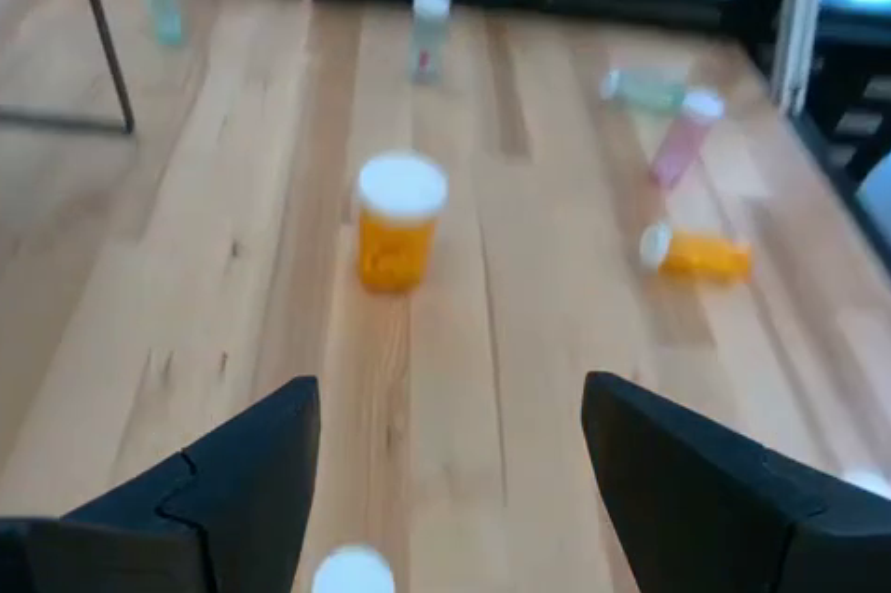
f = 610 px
[request] For a robot that picked up the white cap at <355, 577>, which way would it carry it to reach the pink bottle at <701, 110>, left or right in the frame?
1: right 2: left
[reply] 1
[request] In the photo, does the orange bottle at <399, 181> lie right or left of the pink bottle at <701, 110>?
1: right 2: left
[reply] 2
[request] The orange bottle at <399, 181> is fixed in place. Closer to the camera or farther from it: which way does the white cap at <355, 577> have to go to reach it?
1: closer 2: farther
[reply] 2
[request] To drag the orange bottle at <399, 181> across to the white cap at <355, 577>, does it go up or down in the image?
1: down 2: up
[reply] 1
